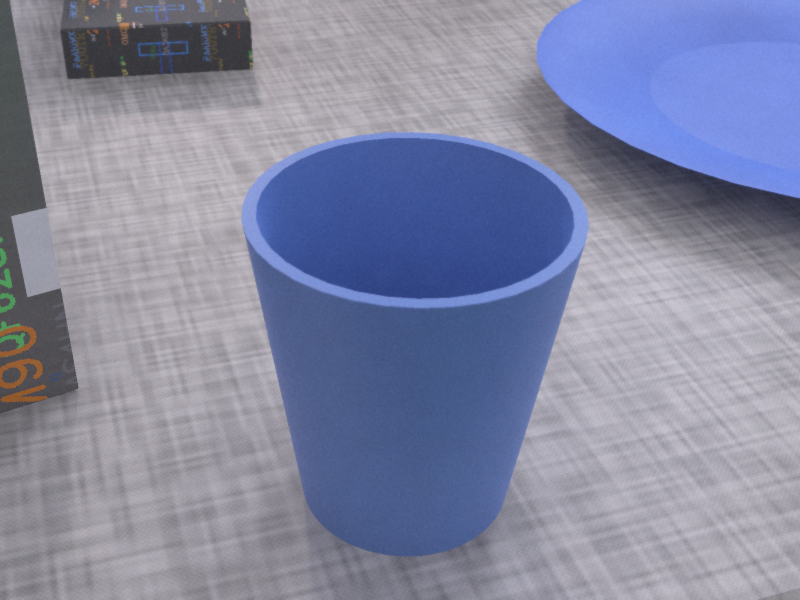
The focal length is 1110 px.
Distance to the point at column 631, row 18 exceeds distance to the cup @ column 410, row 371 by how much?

approx. 30.2 cm

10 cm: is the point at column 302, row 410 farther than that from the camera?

yes

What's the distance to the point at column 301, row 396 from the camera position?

approx. 23.6 cm

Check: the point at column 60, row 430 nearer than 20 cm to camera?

no

